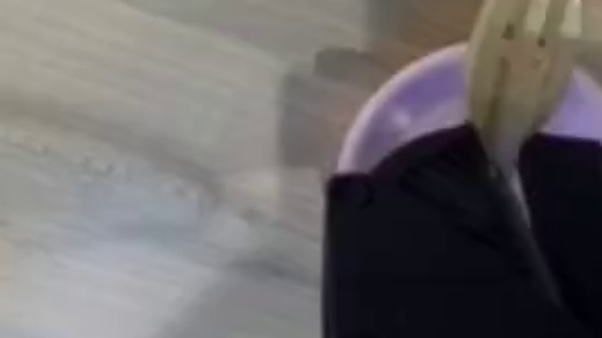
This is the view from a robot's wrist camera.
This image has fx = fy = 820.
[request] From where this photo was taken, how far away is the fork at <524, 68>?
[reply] 20.7 cm
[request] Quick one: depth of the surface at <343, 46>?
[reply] 21.9 cm
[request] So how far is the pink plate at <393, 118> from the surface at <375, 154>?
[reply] 1.1 cm
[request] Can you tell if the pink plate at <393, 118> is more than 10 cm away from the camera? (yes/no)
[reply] yes
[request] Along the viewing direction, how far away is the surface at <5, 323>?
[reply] 24.9 cm
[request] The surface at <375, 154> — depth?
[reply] 22.3 cm
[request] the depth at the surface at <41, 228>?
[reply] 23.6 cm
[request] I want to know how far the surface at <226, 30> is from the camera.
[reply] 21.5 cm
